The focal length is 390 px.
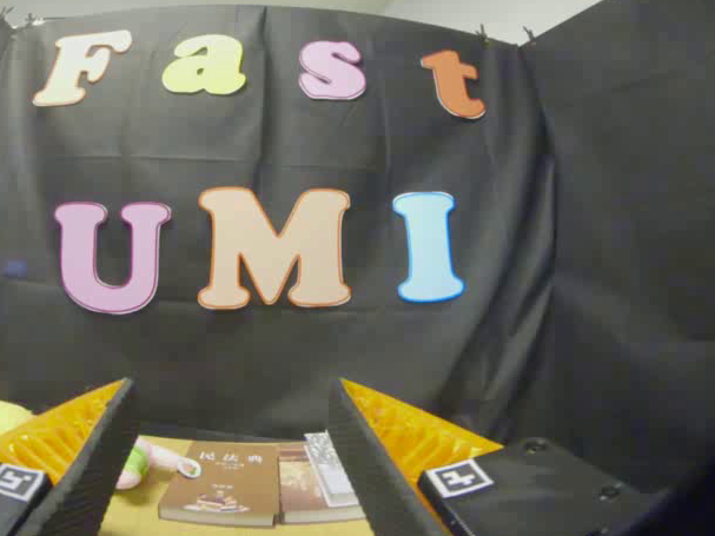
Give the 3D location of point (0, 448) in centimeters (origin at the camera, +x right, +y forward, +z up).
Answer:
(-9.3, 6.2, -6.5)

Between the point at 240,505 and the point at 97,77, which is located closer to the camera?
the point at 240,505

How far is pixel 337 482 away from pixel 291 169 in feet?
2.689

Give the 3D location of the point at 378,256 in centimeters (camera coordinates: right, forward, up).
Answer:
(5.6, 99.0, 3.3)

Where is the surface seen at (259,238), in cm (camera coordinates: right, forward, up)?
(-23.6, 91.3, 8.1)

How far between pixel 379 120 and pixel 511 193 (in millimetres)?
461

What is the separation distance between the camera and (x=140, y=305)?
82.6 centimetres

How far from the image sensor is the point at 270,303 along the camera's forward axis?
90.6 cm

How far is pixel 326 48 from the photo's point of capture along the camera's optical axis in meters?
1.047

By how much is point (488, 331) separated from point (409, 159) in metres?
0.583

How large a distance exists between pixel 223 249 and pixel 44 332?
54.8 cm

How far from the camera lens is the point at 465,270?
3.403ft

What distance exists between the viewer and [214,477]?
1.686 ft

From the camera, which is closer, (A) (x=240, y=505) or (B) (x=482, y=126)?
(A) (x=240, y=505)

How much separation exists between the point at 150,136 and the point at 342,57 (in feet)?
2.189

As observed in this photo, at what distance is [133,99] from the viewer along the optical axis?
86.7 cm

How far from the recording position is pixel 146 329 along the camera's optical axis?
2.705 ft

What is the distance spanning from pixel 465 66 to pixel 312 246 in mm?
946

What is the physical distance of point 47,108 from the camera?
2.574ft

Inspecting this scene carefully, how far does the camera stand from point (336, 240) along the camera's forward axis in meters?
0.960

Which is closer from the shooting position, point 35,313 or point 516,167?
point 35,313
